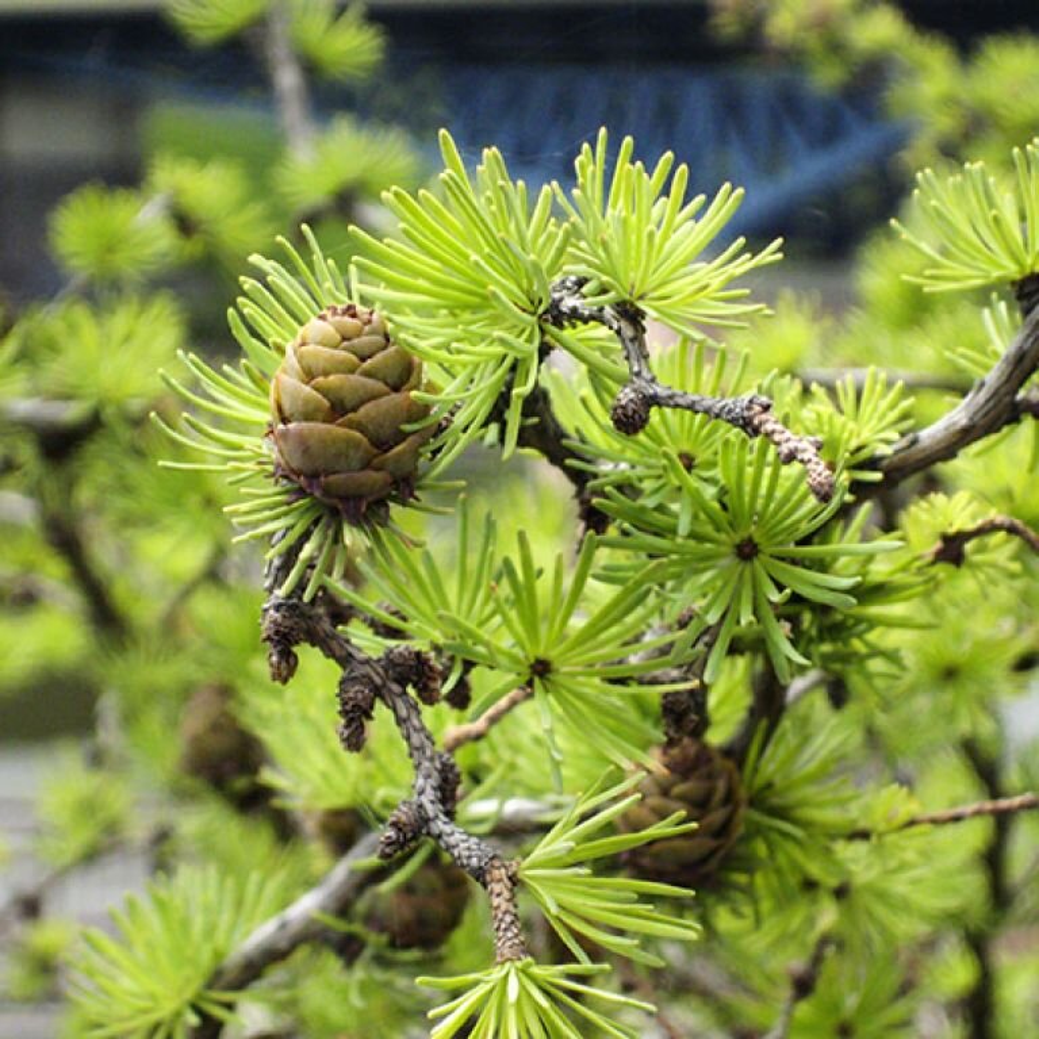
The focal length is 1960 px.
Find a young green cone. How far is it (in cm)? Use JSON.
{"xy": [349, 411], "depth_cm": 24.7}
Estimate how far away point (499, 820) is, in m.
0.320
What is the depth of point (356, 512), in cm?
25.3
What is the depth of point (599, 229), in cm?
24.9
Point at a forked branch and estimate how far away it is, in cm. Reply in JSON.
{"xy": [668, 397], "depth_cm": 24.3}
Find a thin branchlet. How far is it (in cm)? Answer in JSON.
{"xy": [414, 736], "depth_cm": 24.9}
